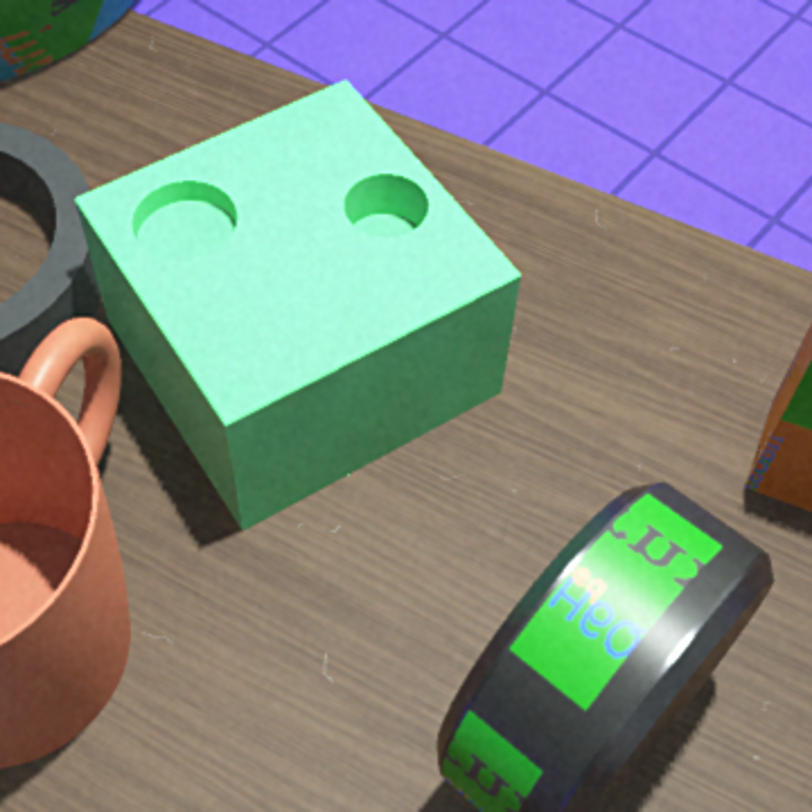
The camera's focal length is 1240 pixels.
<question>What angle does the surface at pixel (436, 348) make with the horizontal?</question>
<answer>about 90°</answer>
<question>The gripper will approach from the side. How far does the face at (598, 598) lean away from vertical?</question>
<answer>about 80°</answer>
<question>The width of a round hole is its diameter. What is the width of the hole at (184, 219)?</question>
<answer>about 3 centimeters</answer>
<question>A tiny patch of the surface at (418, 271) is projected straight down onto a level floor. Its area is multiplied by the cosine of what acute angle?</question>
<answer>about 0°</answer>
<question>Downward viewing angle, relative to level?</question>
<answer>about 57°</answer>
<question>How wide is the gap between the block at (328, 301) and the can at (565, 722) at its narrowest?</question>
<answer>about 7 centimeters</answer>
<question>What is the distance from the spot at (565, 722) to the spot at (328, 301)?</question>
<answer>about 13 centimeters</answer>
